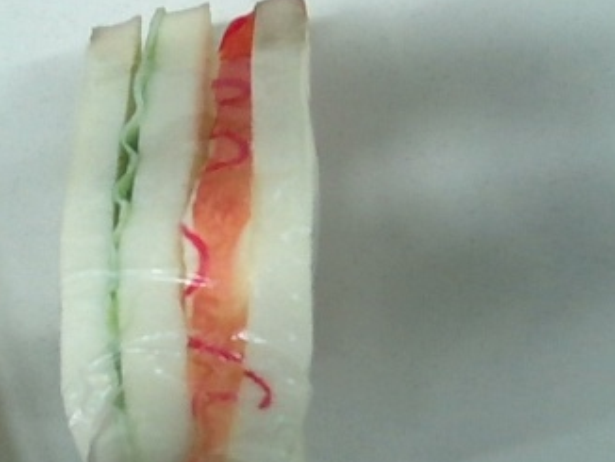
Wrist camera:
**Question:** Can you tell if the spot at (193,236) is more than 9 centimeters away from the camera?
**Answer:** Yes

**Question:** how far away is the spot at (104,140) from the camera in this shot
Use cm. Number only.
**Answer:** 14.9

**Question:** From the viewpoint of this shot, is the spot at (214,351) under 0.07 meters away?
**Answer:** No

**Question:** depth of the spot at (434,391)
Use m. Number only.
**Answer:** 0.241

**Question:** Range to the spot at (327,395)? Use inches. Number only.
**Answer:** 9.4

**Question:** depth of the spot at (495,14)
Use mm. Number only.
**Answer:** 202

